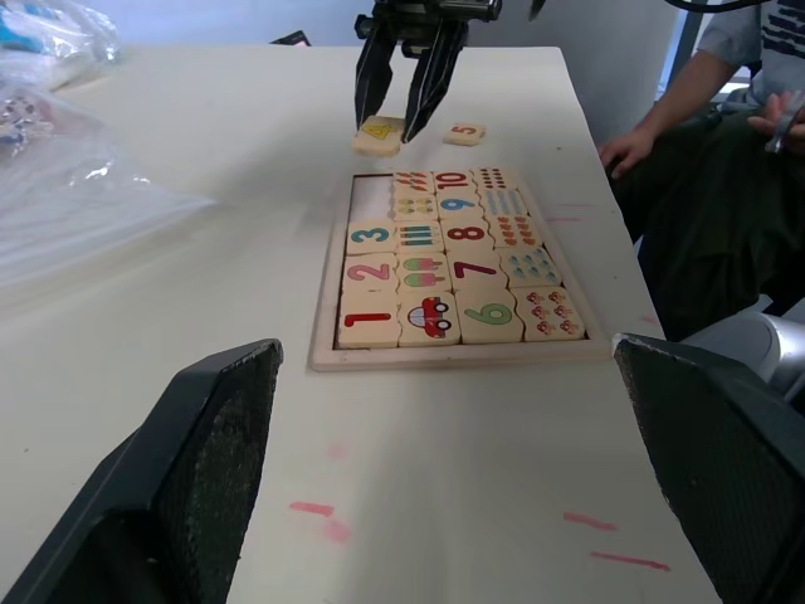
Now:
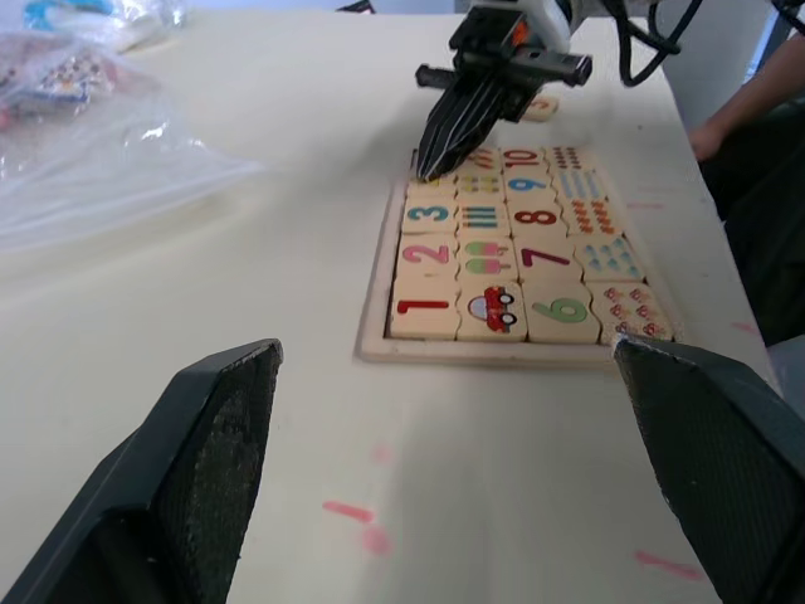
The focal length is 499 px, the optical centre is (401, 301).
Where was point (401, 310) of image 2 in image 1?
[348, 323]
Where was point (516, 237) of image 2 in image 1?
[449, 252]
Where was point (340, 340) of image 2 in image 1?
[293, 355]
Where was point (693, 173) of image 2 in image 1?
[604, 188]
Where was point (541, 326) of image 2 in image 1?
[473, 329]
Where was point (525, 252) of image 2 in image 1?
[457, 265]
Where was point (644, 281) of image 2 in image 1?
[561, 285]
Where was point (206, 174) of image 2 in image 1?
[155, 209]
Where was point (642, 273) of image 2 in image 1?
[559, 278]
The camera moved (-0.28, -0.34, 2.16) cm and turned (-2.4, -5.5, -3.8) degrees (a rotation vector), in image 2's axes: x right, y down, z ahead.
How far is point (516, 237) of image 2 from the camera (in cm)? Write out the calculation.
In image 1: (449, 252)
Lens distortion: small
Corrected for the turn = (449, 252) rotated by (2.4, 5.5, 3.8) degrees = (502, 235)
Disparity in x = 502 − 516 = -14 px
Pixels from centre = 502 − 401 = 101 px
Depth = (focal length × move right − pixels from centre × move ahead) ÷ disparity = (499 × (-0.28) − 101 × 2.16) ÷ (-14) = (-139.72 − 218.16) ÷ (-14) = -357.88 ÷ (-14) = 25.6 cm
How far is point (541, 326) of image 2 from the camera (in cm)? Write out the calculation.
In image 1: (473, 329)
Lens distortion: small
Corrected for the turn = (473, 329) rotated by (2.4, 5.5, 3.8) degrees = (521, 315)
Disparity in x = 521 − 541 = -20 px
Pixels from centre = 521 − 401 = 120 px
Depth = (focal length × move right − pixels from centre × move ahead) ÷ disparity = (499 × (-0.28) − 120 × 2.16) ÷ (-20) = (-139.72 − 259.2) ÷ (-20) = -398.92 ÷ (-20) = 19.9 cm
